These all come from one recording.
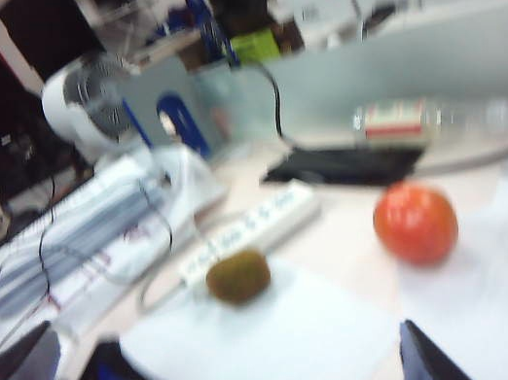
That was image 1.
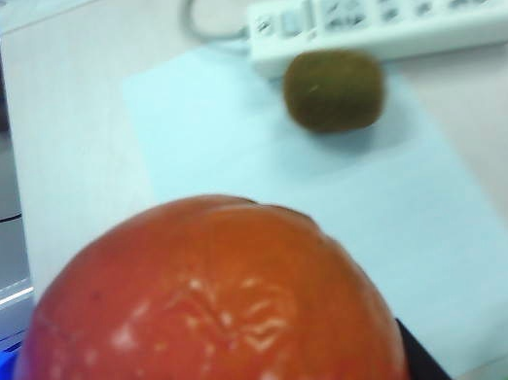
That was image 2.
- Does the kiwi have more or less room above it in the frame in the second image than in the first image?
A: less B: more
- A: less
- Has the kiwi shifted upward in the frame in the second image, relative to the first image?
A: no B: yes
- B: yes
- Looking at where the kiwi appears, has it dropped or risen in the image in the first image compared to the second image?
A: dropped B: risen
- A: dropped
